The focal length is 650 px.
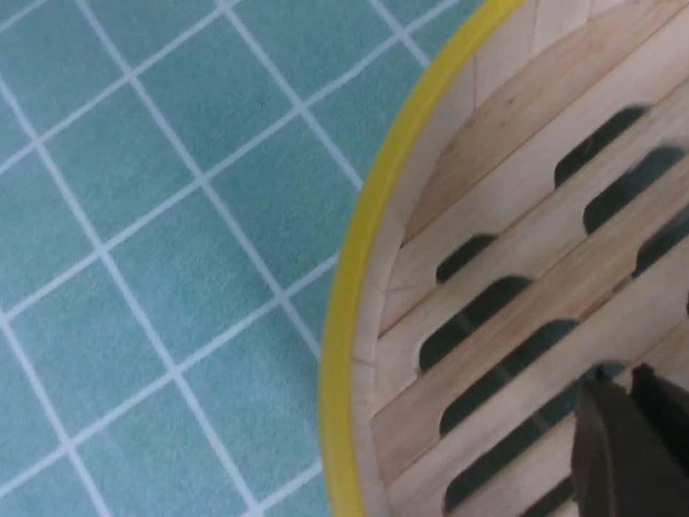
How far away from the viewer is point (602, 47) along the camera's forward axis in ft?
0.536

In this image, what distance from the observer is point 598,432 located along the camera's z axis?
92 millimetres

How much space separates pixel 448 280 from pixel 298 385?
0.061 meters

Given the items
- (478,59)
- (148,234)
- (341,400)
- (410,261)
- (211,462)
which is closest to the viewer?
(341,400)

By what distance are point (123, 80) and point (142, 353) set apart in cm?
9.7

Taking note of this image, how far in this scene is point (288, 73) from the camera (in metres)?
0.220

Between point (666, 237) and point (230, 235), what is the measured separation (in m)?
0.127

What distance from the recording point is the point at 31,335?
21.8cm

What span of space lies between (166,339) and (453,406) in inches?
3.84

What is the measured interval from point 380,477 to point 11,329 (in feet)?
0.454

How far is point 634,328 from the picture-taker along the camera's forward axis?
0.150 metres

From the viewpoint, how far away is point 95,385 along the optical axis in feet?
0.686

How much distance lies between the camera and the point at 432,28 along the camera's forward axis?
0.212m

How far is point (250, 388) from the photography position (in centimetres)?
19.8

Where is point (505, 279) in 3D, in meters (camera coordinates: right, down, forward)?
(0.040, 0.005, 0.160)

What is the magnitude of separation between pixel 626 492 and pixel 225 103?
0.181 metres

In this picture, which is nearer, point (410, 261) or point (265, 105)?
point (410, 261)

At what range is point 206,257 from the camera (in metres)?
0.211

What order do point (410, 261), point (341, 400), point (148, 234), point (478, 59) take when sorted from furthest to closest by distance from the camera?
point (148, 234) → point (410, 261) → point (478, 59) → point (341, 400)

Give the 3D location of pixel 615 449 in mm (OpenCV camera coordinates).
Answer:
(36, 26, 86)

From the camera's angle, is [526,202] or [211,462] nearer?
[526,202]

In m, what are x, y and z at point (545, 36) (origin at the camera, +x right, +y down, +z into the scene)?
(0.049, -0.054, 0.159)

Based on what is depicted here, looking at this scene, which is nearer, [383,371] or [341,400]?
[341,400]
